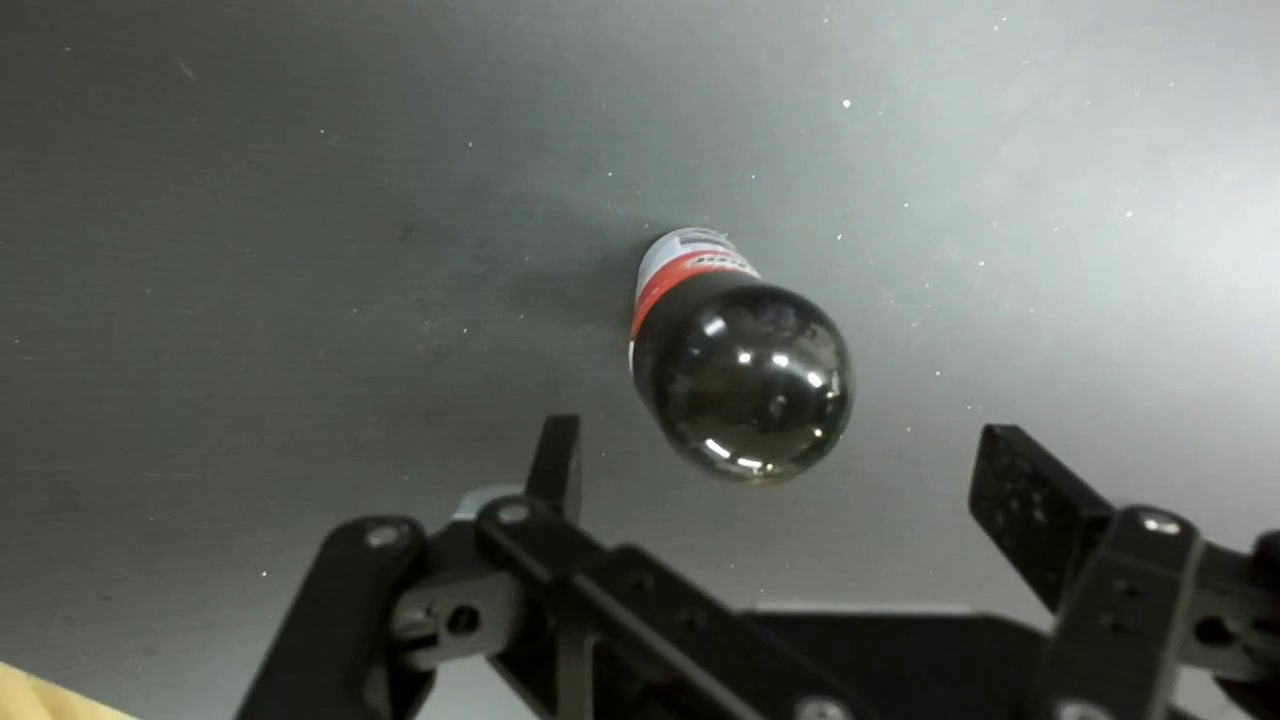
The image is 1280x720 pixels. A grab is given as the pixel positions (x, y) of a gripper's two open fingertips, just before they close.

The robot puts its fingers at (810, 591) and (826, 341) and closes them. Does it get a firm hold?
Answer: No

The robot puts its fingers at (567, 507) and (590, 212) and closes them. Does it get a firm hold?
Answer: No

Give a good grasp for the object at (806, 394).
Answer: [[614, 416], [875, 318]]

